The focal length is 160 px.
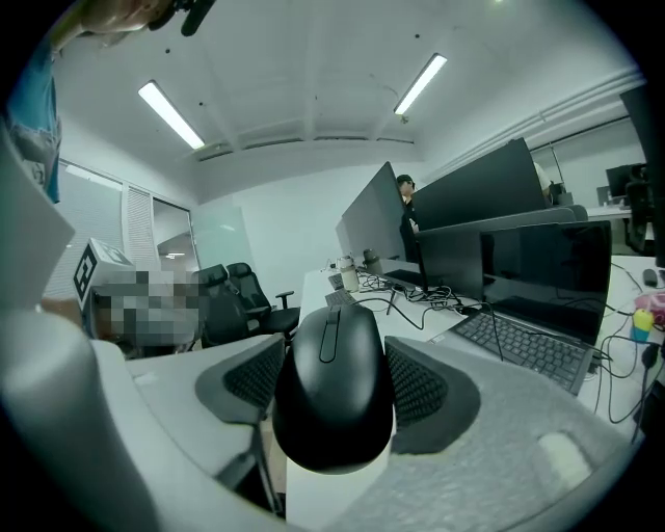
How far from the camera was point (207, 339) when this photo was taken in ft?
3.579

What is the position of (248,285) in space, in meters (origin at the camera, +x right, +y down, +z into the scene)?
(-0.954, 0.263, 1.648)

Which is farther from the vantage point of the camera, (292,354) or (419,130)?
(419,130)

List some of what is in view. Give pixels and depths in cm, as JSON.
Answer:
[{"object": "black computer mouse", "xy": [334, 384], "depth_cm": 6.5}]

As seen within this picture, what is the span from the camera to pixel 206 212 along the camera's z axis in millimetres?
2442

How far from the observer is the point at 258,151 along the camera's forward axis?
2.602 meters

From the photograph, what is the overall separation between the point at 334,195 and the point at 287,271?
1.646 meters

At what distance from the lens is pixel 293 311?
1682 mm

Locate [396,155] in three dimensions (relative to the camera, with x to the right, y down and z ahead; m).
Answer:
(1.436, -2.426, 3.027)

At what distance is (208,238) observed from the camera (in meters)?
2.460

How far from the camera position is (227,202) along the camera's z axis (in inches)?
99.04

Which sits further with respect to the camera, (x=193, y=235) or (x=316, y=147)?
(x=316, y=147)

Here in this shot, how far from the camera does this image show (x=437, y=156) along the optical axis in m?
2.578

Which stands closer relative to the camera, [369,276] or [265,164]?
[369,276]

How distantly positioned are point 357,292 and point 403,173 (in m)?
3.381

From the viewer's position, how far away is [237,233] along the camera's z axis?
2559mm

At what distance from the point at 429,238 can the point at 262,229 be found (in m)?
2.698

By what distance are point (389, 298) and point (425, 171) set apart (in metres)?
3.897
